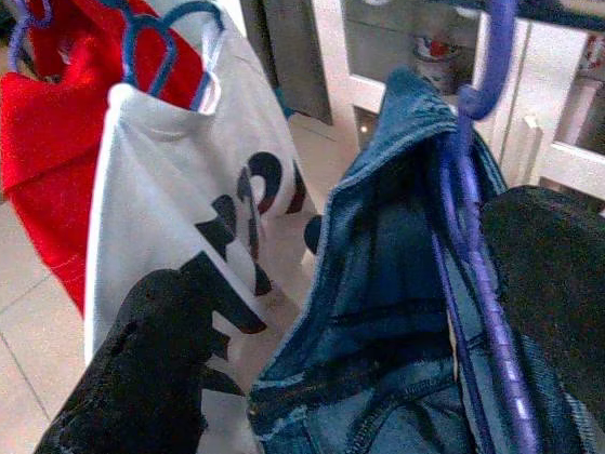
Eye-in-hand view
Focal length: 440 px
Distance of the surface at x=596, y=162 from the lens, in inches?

About 19 in.

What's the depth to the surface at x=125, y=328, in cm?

About 8 cm.

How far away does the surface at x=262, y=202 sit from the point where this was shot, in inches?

About 18 in.

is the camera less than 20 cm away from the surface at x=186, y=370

Yes.

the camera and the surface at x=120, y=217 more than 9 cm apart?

Yes.

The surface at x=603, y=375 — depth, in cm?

About 7 cm.

